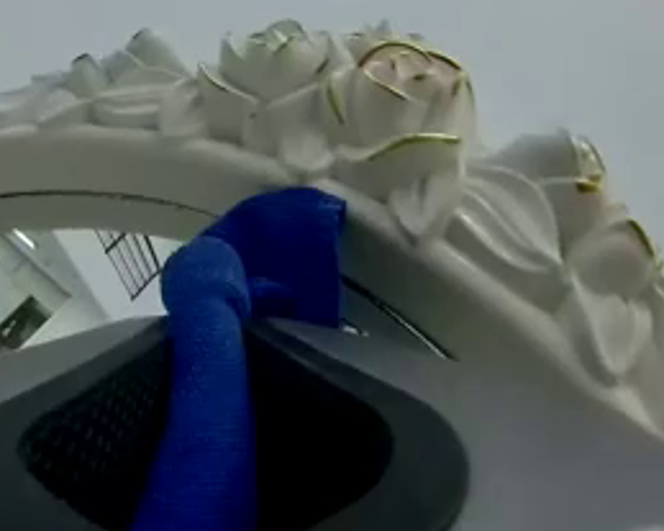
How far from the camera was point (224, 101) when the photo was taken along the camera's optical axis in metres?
0.128

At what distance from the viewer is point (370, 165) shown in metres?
0.120

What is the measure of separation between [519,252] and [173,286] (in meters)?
0.093

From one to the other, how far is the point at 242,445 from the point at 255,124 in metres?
0.097

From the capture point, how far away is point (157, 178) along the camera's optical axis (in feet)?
0.447

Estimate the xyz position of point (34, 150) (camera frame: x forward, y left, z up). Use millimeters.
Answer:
(125, 122, 40)

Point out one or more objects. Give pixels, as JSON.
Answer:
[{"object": "cloth", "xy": [196, 483]}]

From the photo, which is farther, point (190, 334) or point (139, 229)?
point (139, 229)

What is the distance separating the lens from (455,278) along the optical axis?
11.4 cm

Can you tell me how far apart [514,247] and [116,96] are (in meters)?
0.147

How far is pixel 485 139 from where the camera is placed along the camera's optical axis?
11.8 centimetres

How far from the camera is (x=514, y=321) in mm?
108

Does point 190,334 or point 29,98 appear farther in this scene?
point 29,98

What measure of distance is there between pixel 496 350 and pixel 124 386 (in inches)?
3.70

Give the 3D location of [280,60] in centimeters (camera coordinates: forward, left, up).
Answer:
(12.6, 1.6, 7.2)

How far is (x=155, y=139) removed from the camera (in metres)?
0.128

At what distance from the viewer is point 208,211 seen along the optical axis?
0.144m
